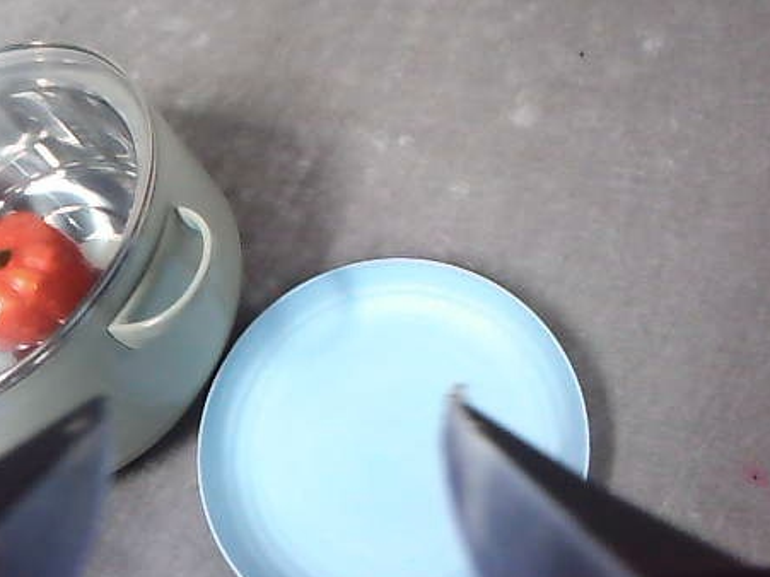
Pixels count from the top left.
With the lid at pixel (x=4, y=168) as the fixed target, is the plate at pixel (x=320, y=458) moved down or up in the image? up
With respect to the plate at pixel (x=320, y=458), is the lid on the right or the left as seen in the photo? left
